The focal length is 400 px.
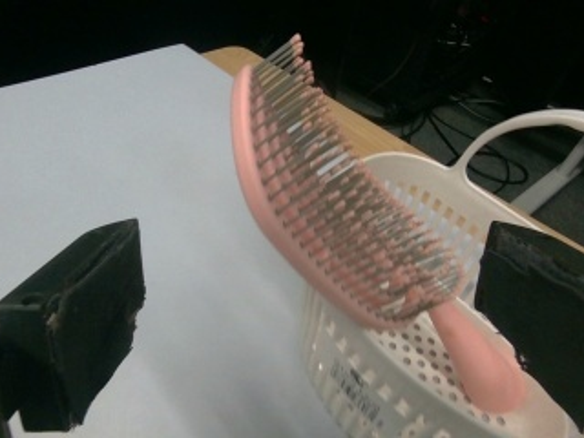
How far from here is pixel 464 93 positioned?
1.845 metres

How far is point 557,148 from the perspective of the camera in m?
1.607

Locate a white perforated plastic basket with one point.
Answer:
(431, 365)

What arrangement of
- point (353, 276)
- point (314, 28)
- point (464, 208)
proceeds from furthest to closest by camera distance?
point (314, 28)
point (464, 208)
point (353, 276)

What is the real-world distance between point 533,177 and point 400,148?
135.1 centimetres

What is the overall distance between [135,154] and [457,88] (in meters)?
1.730

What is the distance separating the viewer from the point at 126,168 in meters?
0.342

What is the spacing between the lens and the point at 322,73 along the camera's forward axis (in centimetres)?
151.3

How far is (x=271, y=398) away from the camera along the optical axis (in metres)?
0.222

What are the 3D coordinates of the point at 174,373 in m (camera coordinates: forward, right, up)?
(0.225, -0.068, -0.089)

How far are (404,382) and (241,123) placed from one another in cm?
10.2

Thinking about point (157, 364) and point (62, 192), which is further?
point (62, 192)

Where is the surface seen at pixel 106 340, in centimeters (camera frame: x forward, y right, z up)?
(7.4, -3.6, -2.3)

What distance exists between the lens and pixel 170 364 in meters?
0.228

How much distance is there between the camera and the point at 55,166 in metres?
0.333

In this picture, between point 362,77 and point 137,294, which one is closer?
point 137,294

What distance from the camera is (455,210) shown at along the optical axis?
0.744 feet

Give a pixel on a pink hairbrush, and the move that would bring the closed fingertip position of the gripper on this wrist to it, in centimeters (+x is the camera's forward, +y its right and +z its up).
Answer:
(340, 219), offset (1.5, 1.3, 0.6)

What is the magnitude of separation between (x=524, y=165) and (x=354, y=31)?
838mm
